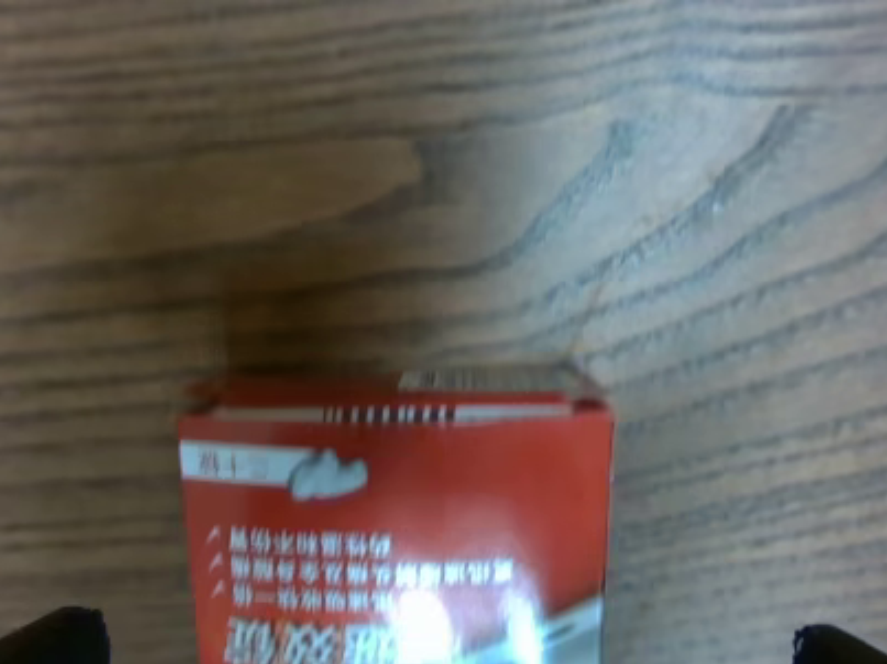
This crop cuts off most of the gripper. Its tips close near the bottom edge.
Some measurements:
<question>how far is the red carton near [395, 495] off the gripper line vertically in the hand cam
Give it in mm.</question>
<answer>up: 8 mm</answer>
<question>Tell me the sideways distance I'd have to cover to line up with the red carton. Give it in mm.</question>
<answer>left: 7 mm</answer>
